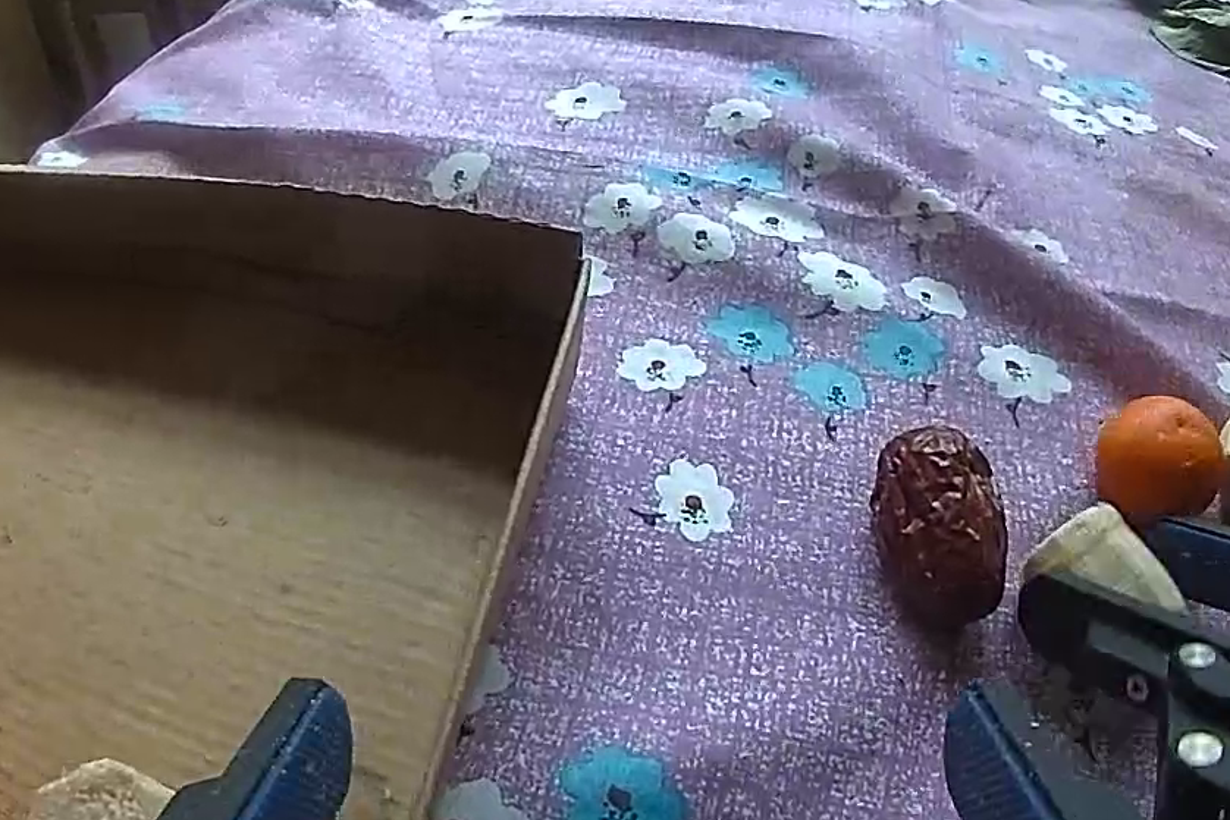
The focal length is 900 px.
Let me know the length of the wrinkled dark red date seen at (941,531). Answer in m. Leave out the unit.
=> 0.043
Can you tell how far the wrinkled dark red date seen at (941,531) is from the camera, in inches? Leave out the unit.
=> 7.0
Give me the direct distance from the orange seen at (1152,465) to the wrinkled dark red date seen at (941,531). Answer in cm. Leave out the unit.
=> 6.3
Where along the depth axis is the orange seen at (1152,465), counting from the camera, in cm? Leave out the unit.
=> 19.1
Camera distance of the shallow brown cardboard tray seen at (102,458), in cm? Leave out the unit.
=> 18.7
